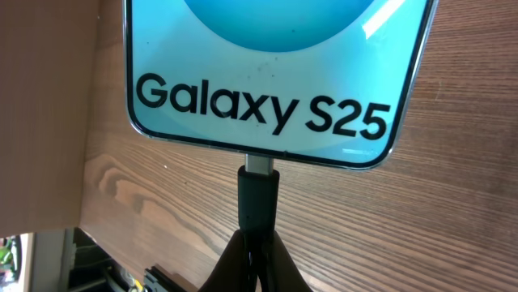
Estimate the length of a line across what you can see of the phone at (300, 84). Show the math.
Actual span ≈ 6.9 cm
Opposite edges: (126, 84), (412, 84)
Span in pixels = 412 - 126 = 286 px
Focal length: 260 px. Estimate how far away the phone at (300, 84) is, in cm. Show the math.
Distance from the camera = focal length * actual span / span in pixels = 260 * 6.9 / 286 = 6.3 cm
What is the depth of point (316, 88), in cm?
6.0
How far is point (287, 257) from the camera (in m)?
0.071
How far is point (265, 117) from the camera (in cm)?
6.4
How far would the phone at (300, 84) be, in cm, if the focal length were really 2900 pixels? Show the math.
Distance from the camera = focal length * actual span / span in pixels = 2900 * 6.9 / 286 = 70.0 cm
